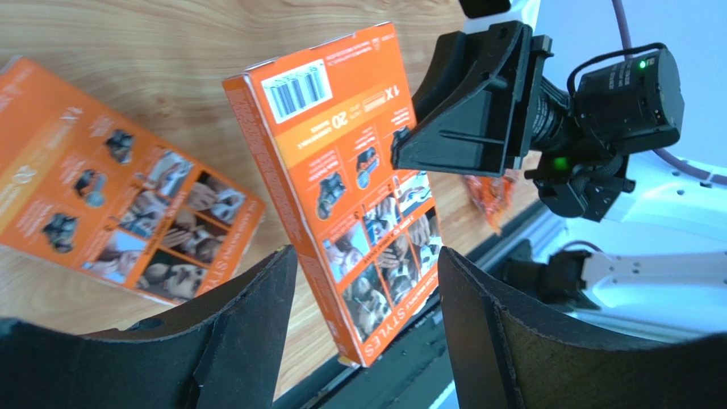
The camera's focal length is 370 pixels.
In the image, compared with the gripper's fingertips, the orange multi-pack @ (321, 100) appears higher.
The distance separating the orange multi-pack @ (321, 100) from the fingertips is 7.5 cm.
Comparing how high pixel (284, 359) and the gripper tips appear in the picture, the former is lower.
